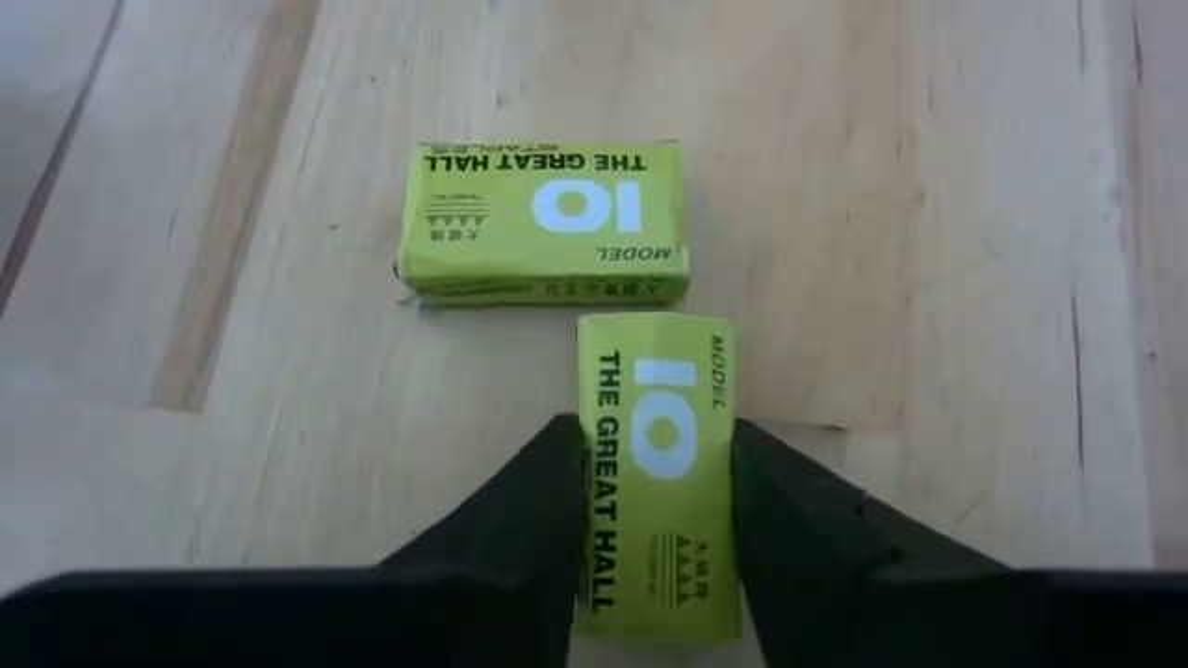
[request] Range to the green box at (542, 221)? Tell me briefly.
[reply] In camera coordinates, the green box at (542, 221) has a depth of 10 centimetres.
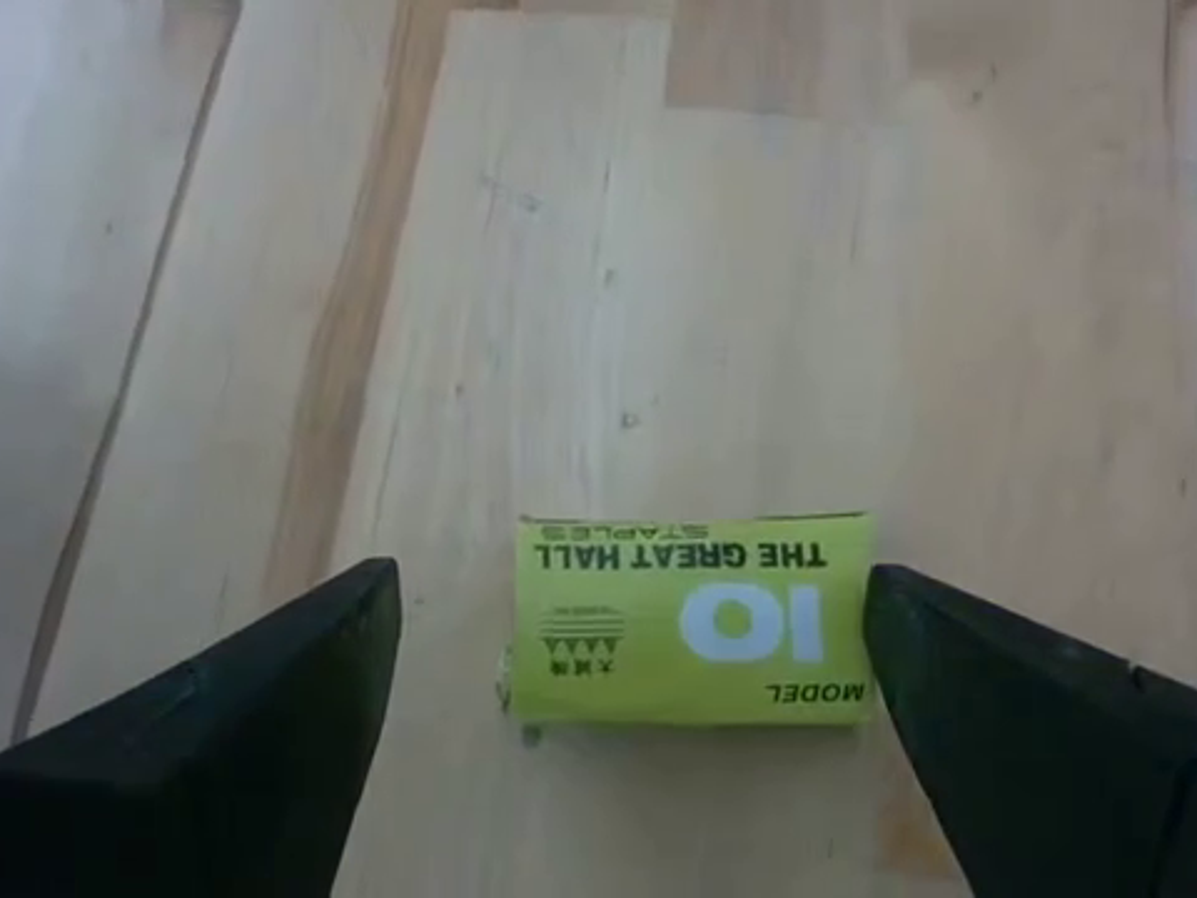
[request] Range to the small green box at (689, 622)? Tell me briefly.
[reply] In camera coordinates, the small green box at (689, 622) has a depth of 11 centimetres.
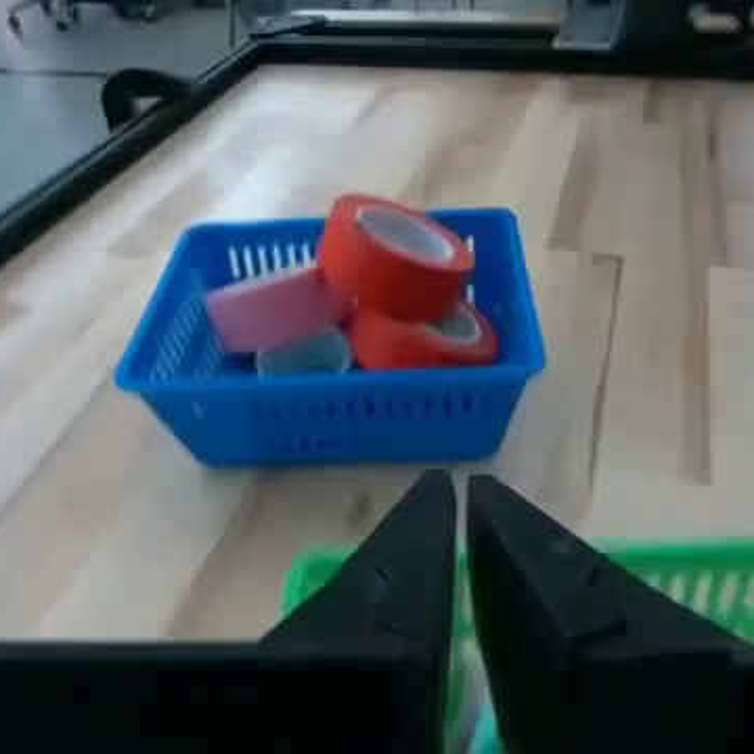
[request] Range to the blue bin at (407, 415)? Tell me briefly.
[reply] In camera coordinates, the blue bin at (407, 415) has a depth of 25 centimetres.
